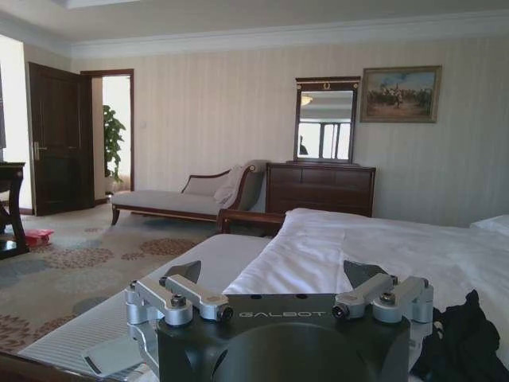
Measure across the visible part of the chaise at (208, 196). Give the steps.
Physical size ≈ 192.4 cm
Edges: (112, 219), (261, 184)
Size in the image = √((261 − 112)² + (219 − 184)²) = 153 px
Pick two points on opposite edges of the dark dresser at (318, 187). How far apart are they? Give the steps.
Physical size ≈ 112.9 cm
Edges: (267, 186), (373, 190)
Size in the image = √((373 − 267)² + (190 − 186)²) = 106 px
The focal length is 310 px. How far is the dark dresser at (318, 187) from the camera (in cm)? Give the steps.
Depth = focal length × physical size / size in the image = 310 × 112.9 / 106 = 330.2 cm
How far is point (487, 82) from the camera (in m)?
3.24
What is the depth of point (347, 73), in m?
3.61
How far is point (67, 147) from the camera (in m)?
4.49
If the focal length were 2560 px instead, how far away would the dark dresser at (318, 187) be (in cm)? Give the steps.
Depth = focal length × physical size / size in the image = 2560 × 112.9 / 106 = 2726.6 cm
